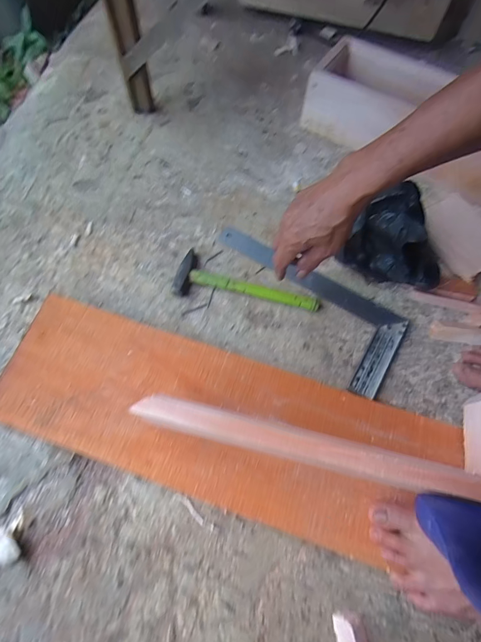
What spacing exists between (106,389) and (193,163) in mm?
463

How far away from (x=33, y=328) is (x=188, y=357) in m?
0.231

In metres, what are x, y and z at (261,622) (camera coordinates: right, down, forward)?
(0.025, 0.359, 0.406)

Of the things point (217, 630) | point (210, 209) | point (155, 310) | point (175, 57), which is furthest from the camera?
point (175, 57)

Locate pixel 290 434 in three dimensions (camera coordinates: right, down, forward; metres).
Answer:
(0.052, 0.119, 0.356)

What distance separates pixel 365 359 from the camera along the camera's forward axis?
1.716 feet

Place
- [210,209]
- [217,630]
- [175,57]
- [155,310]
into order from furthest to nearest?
1. [175,57]
2. [210,209]
3. [155,310]
4. [217,630]

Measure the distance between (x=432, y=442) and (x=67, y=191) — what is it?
0.736 metres

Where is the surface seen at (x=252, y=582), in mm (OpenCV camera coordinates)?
(15, 324, 421)

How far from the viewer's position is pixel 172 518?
445 mm

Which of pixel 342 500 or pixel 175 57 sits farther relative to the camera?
pixel 175 57

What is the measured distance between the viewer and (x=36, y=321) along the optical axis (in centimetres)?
50.3

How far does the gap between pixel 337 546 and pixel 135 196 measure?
64.3cm

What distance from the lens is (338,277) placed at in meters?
0.589

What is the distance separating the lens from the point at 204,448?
1.476 ft

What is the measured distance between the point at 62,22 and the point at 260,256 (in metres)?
0.991

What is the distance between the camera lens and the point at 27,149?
0.677 metres

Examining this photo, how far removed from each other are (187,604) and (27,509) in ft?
0.781

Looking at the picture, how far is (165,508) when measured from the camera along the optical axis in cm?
44.8

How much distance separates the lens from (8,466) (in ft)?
1.503

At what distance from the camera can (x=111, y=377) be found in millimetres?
482

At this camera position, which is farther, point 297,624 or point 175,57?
point 175,57

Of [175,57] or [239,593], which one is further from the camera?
[175,57]
